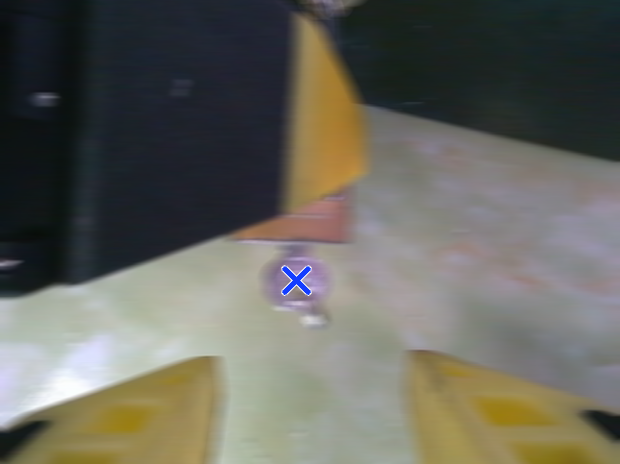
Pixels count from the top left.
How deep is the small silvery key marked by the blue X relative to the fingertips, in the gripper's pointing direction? 2.5 centimetres.
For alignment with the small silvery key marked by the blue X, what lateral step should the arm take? Left 0.4 centimetres.
